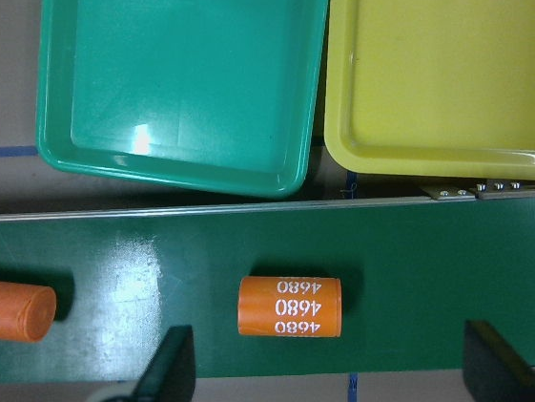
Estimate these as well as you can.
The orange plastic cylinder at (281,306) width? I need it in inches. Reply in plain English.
The orange plastic cylinder at (281,306) is roughly 1.7 in across.
